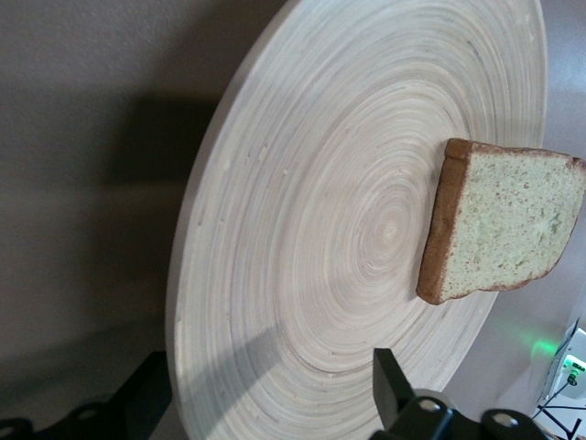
Gripper-frame vertical error to the bread at (508, 224)?
=> I'd say 2.1 inches up.
State the gripper-frame displacement from the fingertips to the plate at (302, 229).
=> Should be 0.5 inches to the right, 2.3 inches up and 0.3 inches forward.
If I'm looking through this camera, how far away is the bread at (508, 224)?
=> Estimated at 10.0 inches.
Work out how far left or right the bread at (508, 224) is from the claw.
=> 6.4 inches to the right, roughly.
